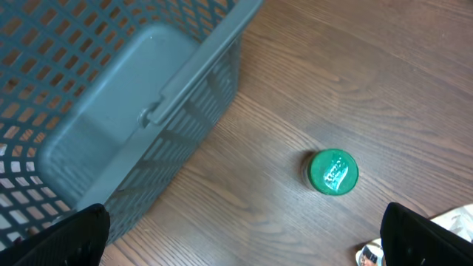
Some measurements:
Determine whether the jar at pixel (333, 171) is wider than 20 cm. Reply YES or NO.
NO
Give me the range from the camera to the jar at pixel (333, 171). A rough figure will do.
roughly 0.34 m
